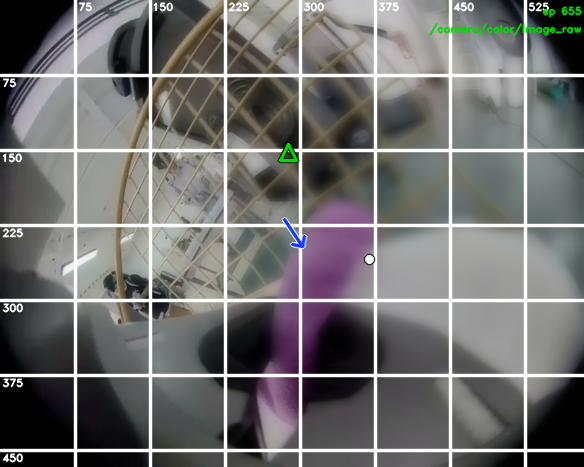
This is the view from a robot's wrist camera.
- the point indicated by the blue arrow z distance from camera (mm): 63
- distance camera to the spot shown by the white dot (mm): 107
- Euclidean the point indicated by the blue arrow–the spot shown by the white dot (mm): 75
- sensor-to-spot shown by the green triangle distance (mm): 390
